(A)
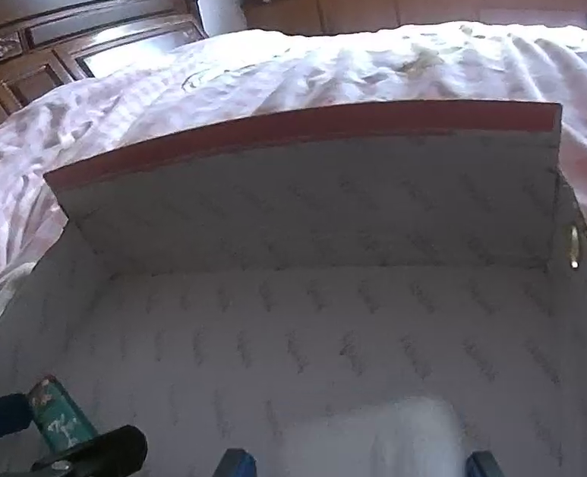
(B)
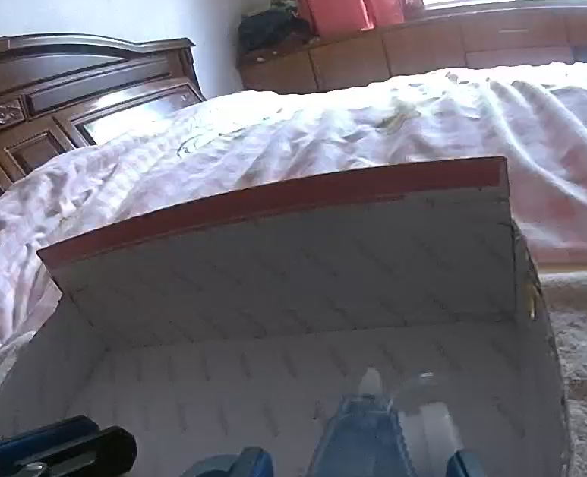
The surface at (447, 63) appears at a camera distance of 209.0 centimeters.
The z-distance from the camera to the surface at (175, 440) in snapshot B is 21.4 centimeters.
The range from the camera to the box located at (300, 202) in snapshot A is 22.2 centimeters.
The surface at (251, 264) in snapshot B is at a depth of 23.3 centimeters.
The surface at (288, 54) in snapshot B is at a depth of 232.9 centimeters.
